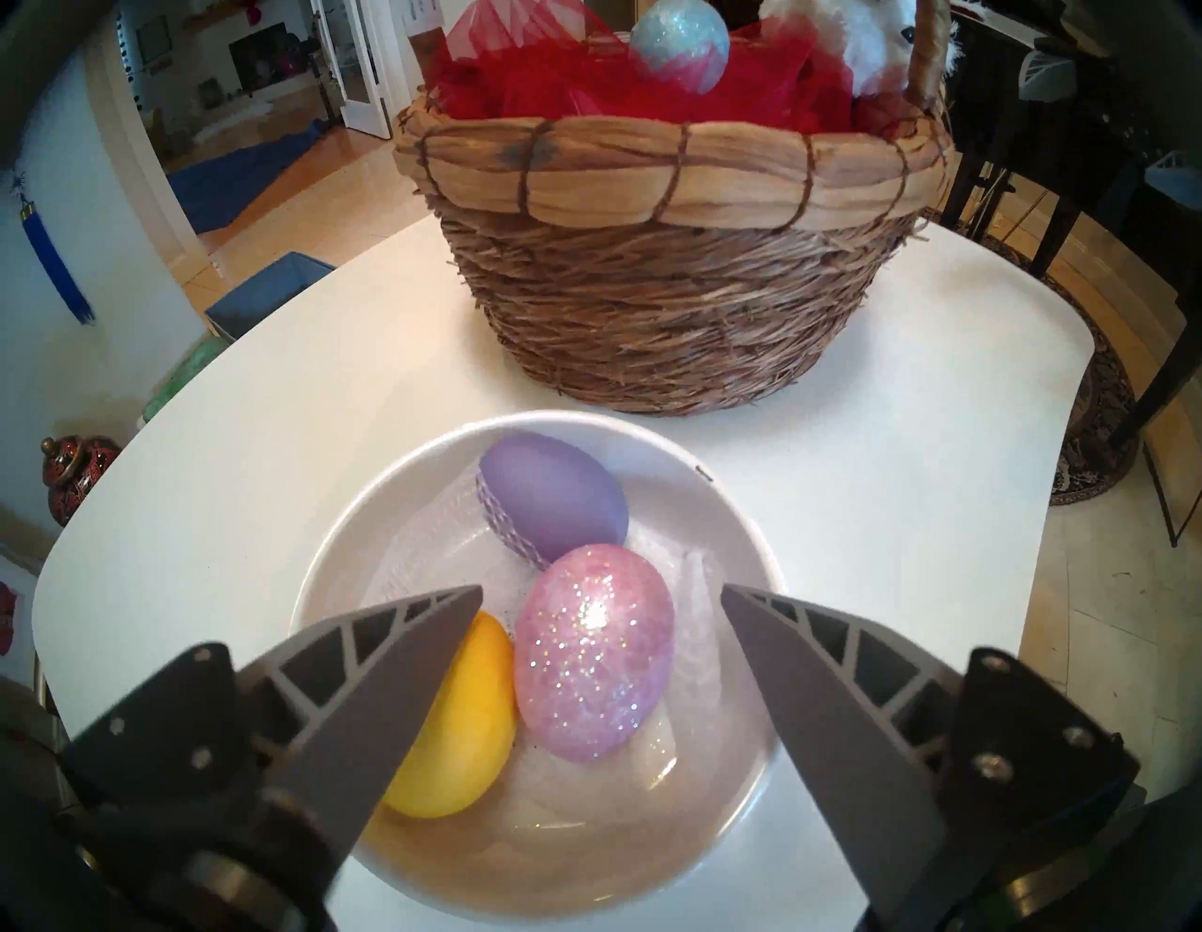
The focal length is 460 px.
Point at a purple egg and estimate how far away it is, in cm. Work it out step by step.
Position in the image: (553, 498)
Edges: (485, 514), (612, 474)
Span in pixels = √((612 - 485)² + (514 - 474)²) = 133 px
Real span ≈ 4.3 cm
Distance = focal length · real span / span in pixels = 460 · 4.3 / 133 = 14.9 cm
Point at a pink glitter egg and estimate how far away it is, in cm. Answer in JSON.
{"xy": [596, 651], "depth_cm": 10.8}
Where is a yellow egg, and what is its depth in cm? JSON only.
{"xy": [455, 722], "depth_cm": 10.3}
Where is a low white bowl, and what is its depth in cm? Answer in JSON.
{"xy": [572, 839], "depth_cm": 11.1}
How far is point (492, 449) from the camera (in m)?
0.147
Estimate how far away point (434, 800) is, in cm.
9.6
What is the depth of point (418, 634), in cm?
9.3
